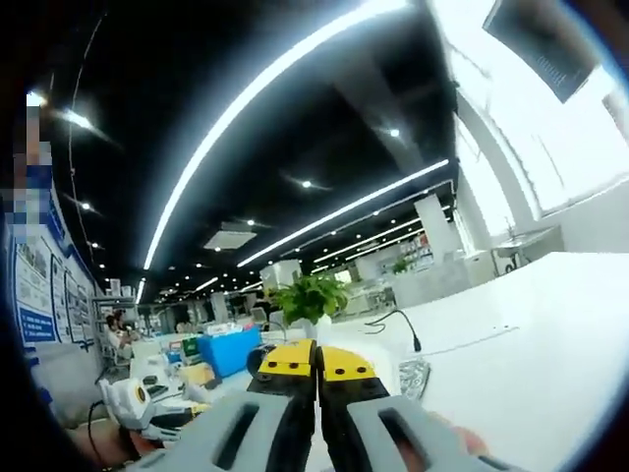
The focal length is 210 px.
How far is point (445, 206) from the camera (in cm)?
528.0
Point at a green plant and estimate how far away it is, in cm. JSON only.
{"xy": [315, 295], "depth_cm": 86.9}
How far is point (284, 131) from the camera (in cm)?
227.4
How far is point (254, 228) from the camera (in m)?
4.21
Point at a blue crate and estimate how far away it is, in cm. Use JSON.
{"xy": [226, 351], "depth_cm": 60.0}
